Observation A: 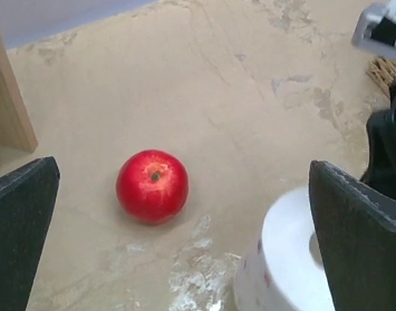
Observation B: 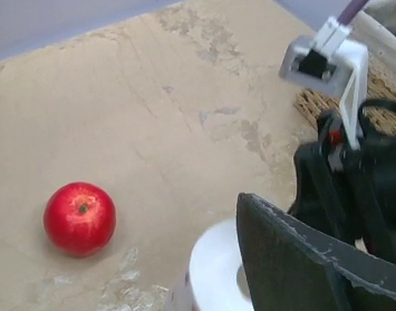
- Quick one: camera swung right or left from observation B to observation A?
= left
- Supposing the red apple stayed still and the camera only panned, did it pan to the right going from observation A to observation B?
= yes
